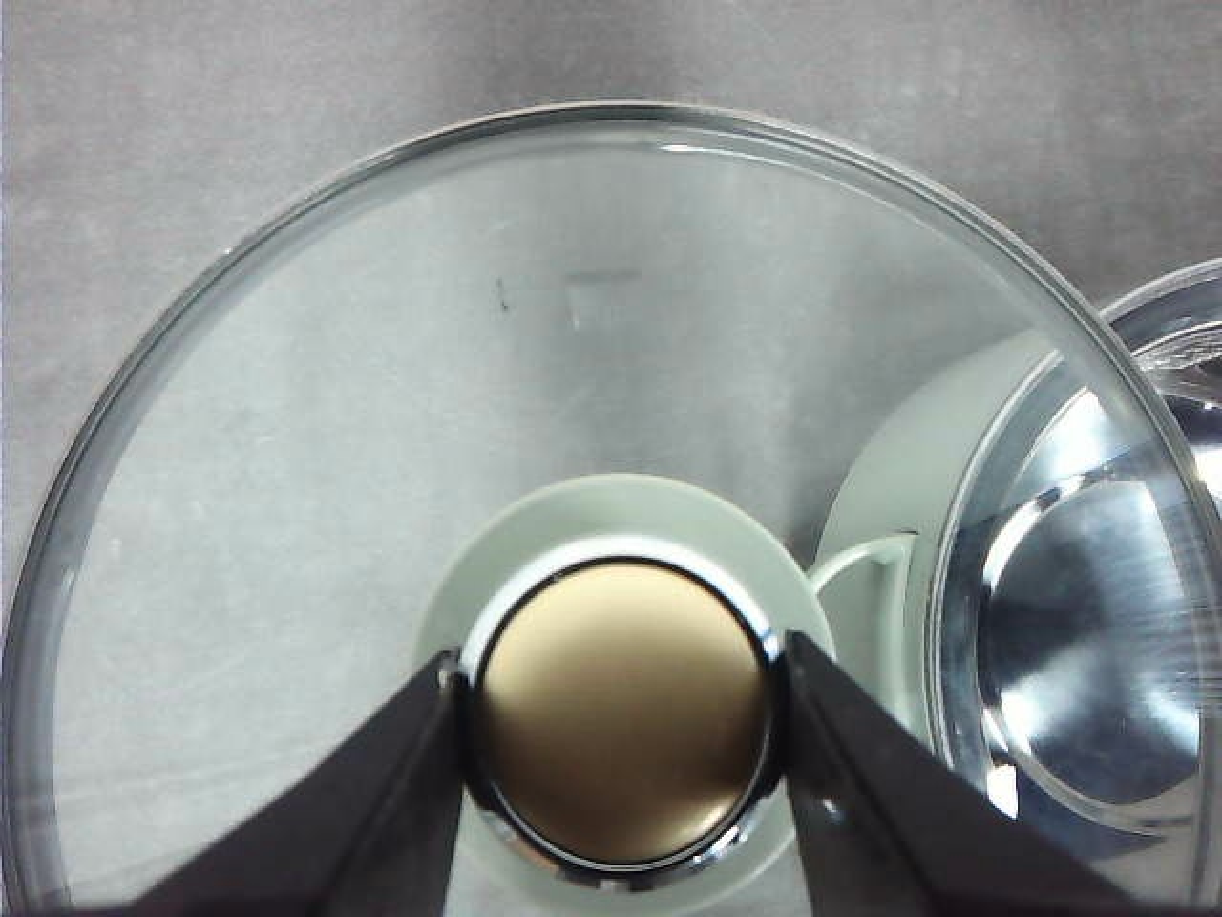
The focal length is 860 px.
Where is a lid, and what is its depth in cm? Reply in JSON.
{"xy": [527, 300], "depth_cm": 38.6}
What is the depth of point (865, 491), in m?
0.314
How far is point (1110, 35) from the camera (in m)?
0.409
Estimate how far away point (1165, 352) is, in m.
0.256
